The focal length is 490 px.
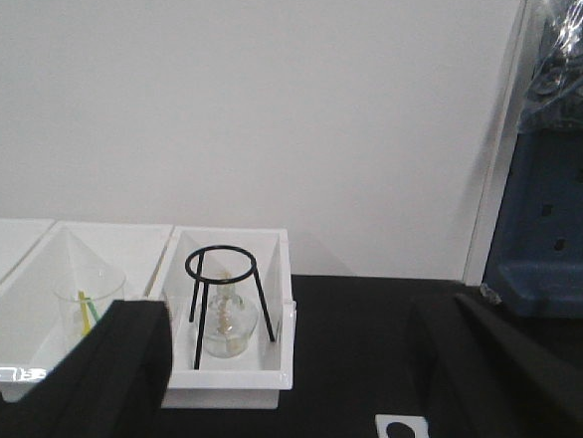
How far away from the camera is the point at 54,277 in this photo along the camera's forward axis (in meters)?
0.63

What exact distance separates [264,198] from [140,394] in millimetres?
645

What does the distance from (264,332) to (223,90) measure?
12.83 inches

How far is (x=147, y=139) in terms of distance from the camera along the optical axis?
687mm

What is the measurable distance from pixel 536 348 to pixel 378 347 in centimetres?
57.8

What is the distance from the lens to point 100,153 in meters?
0.69

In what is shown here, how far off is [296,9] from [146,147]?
27.9 centimetres

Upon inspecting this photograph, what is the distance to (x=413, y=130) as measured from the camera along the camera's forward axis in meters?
0.69

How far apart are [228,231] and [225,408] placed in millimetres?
233

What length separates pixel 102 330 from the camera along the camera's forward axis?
0.10 meters

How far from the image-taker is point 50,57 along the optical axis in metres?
0.64

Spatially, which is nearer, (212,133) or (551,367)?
(551,367)

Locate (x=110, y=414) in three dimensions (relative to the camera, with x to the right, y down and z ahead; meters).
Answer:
(-0.027, 0.029, 0.075)

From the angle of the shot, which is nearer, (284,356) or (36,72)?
(284,356)

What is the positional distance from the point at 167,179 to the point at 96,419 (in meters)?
0.66

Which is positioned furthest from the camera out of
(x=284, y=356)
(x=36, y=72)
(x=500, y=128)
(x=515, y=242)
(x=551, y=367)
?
(x=515, y=242)

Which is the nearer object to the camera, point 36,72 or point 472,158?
point 36,72

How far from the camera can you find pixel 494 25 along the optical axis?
63.3 cm

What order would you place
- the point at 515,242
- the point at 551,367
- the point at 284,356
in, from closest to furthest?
the point at 551,367, the point at 284,356, the point at 515,242

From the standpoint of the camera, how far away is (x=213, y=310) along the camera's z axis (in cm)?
58.2

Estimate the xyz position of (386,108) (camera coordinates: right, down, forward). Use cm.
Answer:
(13.1, -15.4, 67.5)

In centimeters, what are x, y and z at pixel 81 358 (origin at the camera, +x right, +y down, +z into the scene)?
(-3.7, 2.4, 8.7)

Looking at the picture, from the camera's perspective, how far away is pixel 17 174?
0.71 m
